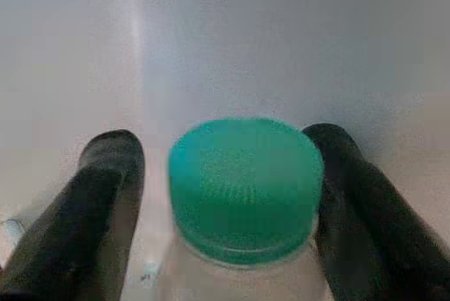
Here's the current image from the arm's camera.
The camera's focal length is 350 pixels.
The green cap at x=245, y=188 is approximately 32 mm in width.
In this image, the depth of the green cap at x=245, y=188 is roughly 67 mm.
